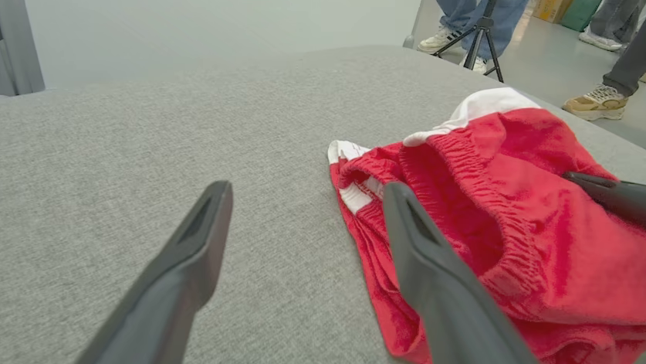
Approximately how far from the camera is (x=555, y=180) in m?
0.223

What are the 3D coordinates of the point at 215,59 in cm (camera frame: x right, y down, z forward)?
(-20.9, -23.9, 71.0)

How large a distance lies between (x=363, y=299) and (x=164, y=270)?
12.7 centimetres

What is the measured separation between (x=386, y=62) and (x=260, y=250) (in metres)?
0.381

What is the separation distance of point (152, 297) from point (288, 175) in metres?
0.180

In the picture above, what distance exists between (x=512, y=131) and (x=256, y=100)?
20.2 centimetres

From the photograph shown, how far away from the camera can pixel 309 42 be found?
0.863 m

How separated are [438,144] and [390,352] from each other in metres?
0.108

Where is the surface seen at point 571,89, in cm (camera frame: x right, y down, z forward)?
(127.0, -47.6, 197.7)

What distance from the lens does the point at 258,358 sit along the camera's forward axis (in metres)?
0.148

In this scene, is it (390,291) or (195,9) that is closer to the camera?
(390,291)

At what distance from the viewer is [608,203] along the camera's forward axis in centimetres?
22.4

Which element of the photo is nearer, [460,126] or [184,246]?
[184,246]

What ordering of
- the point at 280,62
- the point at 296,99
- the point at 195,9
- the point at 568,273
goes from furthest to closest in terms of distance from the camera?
1. the point at 195,9
2. the point at 280,62
3. the point at 296,99
4. the point at 568,273

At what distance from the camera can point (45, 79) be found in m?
0.522

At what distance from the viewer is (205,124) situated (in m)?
0.277

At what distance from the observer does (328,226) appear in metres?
0.214

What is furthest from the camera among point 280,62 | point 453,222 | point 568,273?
point 280,62

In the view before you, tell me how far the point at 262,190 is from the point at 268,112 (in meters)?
0.105

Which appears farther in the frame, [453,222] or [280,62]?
[280,62]

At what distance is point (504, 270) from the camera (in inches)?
6.61

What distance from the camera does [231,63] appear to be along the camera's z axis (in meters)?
0.414

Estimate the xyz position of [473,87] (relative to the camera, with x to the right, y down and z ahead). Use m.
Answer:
(0.186, -0.117, 0.477)
